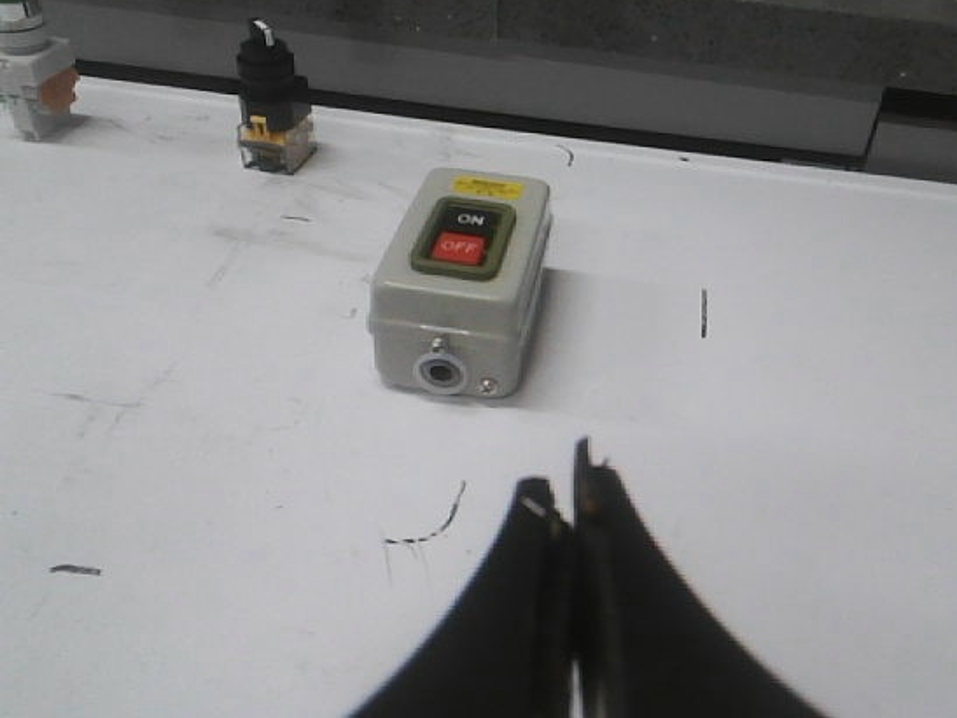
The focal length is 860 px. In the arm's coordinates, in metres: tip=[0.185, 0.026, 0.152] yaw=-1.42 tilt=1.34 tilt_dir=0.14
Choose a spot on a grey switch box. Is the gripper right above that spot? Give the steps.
Grey switch box: pixel (457, 281)
Where the gripper would land: below the picture
Offset right in the picture ≈ -0.036 m
Offset up in the picture ≈ 0.188 m
Picture right, in the arm's axes = (cos(yaw), sin(yaw)) = (cos(-1.42), sin(-1.42)) = (0.150, -0.989)
Picture up, in the arm's axes = (-sin(yaw), cos(yaw)) = (0.989, 0.150)
Move = offset right × picture right + offset up × picture up = -0.036 × (0.150, -0.989) + 0.188 × (0.989, 0.150) = (0.181, 0.064) m
New position = tip + move = (0.185, 0.026) + (0.181, 0.064) = (0.366, 0.090) m
Distance to move = √(0.181² + 0.064²) = 0.192 m
Lined up (within 0.02 m)? 0.192 ≥ 0.02, so no
